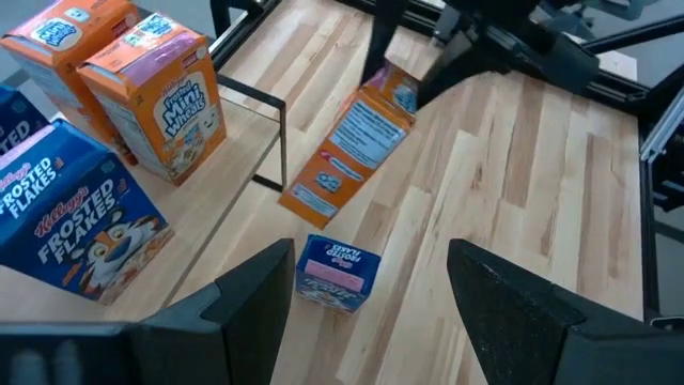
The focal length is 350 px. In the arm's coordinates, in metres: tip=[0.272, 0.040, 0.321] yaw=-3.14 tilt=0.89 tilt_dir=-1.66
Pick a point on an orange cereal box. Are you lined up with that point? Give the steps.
Orange cereal box: pixel (70, 31)
Where the gripper would land if lowered vertically: (321, 361)
Offset right in the image ≈ -0.181 m
Offset up in the image ≈ 0.161 m
Image right, in the arm's axes = (cos(yaw), sin(yaw)) = (cos(-3.14), sin(-3.14)) = (-1.000, -0.002)
Image up, in the arm's axes = (-sin(yaw), cos(yaw)) = (0.002, -1.000)
Move = offset right × image right + offset up × image up = -0.181 × (-1.000, -0.002) + 0.161 × (0.002, -1.000) = (0.181, -0.161) m
New position = tip + move = (0.272, 0.040) + (0.181, -0.161) = (0.453, -0.121) m
Distance to move = √(0.181² + (-0.161)²) = 0.242 m
Lined up (within 0.02 m)? 0.242 ≥ 0.02, so no
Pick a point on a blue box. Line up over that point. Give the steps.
Blue box: pixel (83, 226)
Where the gripper would land if lowered vertically: (321, 361)
Offset right in the image ≈ -0.152 m
Offset up in the image ≈ 0.046 m
Image right, in the arm's axes = (cos(yaw), sin(yaw)) = (cos(-3.14), sin(-3.14)) = (-1.000, -0.002)
Image up, in the arm's axes = (-sin(yaw), cos(yaw)) = (0.002, -1.000)
Move = offset right × image right + offset up × image up = -0.152 × (-1.000, -0.002) + 0.046 × (0.002, -1.000) = (0.152, -0.046) m
New position = tip + move = (0.272, 0.040) + (0.152, -0.046) = (0.424, -0.006) m
Distance to move = √(0.152² + (-0.046)²) = 0.159 m
Lined up before moving (within 0.02 m)? 0.159 ≥ 0.02, so no
